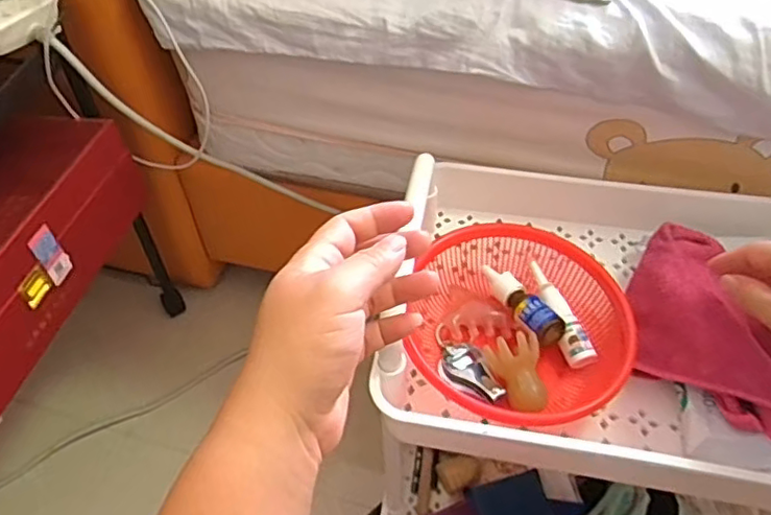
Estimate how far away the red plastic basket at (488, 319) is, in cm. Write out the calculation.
Endpoints: (403, 340), (637, 340)
True size ≈ 19.4 cm
Size in pixels = 637 − 403 = 234 px
Focal length ≈ 610 px
Depth = focal length × true size / size in pixels = 610 × 19.4 / 234 = 50.6 cm
